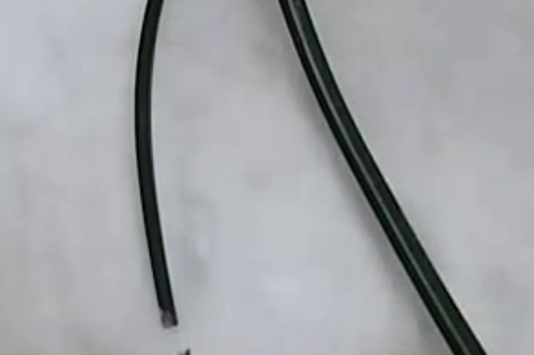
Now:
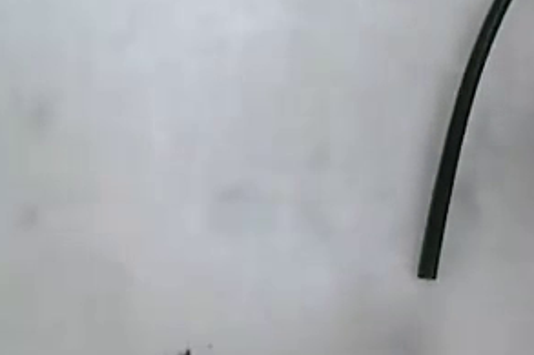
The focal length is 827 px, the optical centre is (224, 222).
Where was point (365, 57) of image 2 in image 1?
[60, 153]
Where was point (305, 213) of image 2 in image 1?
[58, 315]
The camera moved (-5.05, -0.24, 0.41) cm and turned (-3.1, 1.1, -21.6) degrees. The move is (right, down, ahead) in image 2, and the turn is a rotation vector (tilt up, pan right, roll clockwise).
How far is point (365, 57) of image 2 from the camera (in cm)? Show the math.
Same point in image 1: (60, 153)
Lens distortion: small
With the camera's turn undone = (60, 153) rotated by (3.1, -1.1, 21.6) degrees = (88, 49)
Shift in x = 88 − 365 = -277 px
Pixels from centre = 88 − 224 = -136 px
Depth = (focal length × move right − pixels from centre × move ahead) / shift = (827 × (-5.05) − (-136) × 0.41) / (-277) = (-4176.35 − (-55.76)) / (-277) = -4120.59 / (-277) = 14.9 cm
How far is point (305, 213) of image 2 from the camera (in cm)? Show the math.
Same point in image 1: (58, 315)
Lens distortion: small
With the camera's turn undone = (58, 315) rotated by (3.1, -1.1, 21.6) degrees = (28, 201)
Shift in x = 28 − 305 = -277 px
Pixels from centre = 28 − 224 = -196 px
Depth = (focal length × move right − pixels from centre × move ahead) / shift = (827 × (-5.05) − (-196) × 0.41) / (-277) = (-4176.35 − (-80.36)) / (-277) = -4095.99 / (-277) = 14.8 cm
